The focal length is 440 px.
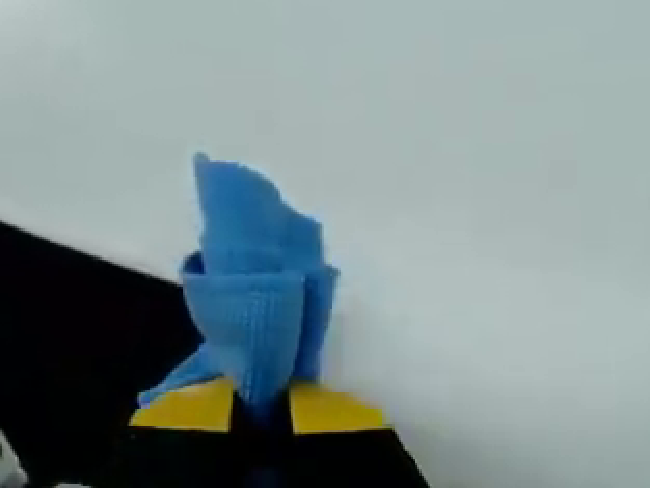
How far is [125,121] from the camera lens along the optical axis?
0.211 m

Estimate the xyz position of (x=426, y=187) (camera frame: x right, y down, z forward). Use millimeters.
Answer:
(45, -23, 189)

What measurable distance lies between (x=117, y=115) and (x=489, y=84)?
19.8 centimetres

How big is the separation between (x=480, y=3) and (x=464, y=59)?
46 mm

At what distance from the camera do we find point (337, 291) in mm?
180

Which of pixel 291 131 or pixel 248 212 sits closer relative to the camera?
pixel 248 212

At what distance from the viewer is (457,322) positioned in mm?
173

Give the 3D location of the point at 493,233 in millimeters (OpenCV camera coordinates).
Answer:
(73, -3, 181)

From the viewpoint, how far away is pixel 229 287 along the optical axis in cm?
9.7

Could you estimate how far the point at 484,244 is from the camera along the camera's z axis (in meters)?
0.180

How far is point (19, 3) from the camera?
25.7 cm

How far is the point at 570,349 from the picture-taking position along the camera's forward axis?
0.165 meters

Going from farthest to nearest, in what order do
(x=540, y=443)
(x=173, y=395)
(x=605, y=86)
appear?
(x=605, y=86)
(x=540, y=443)
(x=173, y=395)

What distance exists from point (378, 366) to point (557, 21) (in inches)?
8.25

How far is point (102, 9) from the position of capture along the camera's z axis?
0.783ft

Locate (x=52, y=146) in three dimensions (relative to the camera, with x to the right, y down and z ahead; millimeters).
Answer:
(-155, -54, 212)

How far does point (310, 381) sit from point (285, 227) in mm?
42

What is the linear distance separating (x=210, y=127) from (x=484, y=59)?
14.6 centimetres

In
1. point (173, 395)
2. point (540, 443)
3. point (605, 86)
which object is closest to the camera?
point (173, 395)

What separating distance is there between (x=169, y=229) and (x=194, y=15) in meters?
0.134

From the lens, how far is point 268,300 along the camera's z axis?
0.320 feet

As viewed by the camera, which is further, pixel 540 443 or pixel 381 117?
pixel 381 117

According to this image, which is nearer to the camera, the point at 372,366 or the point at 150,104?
the point at 372,366
